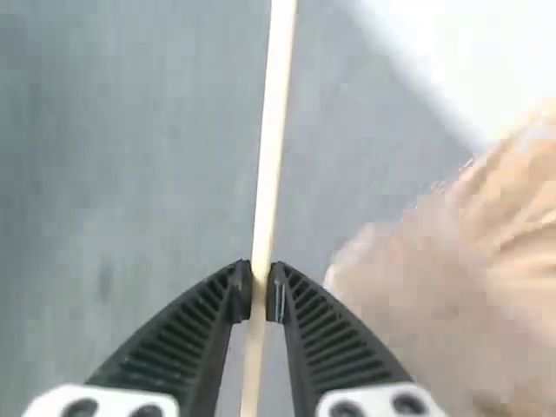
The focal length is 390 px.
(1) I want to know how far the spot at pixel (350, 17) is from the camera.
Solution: From where the picture was taken, the spot at pixel (350, 17) is about 0.387 m away.
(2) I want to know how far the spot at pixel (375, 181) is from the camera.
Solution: The depth at the spot at pixel (375, 181) is 0.338 m.
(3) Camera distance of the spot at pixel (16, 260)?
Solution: The range from the camera to the spot at pixel (16, 260) is 0.257 m.
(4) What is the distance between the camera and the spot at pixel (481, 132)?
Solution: From the lens, the spot at pixel (481, 132) is about 0.357 m away.
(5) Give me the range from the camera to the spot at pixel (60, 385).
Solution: In camera coordinates, the spot at pixel (60, 385) has a depth of 0.238 m.
